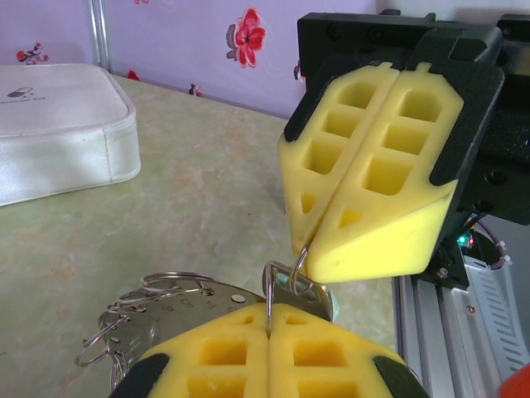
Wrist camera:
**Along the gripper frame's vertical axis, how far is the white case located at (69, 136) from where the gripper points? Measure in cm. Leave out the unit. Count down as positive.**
5.1

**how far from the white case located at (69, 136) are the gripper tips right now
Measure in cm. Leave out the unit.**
38.8

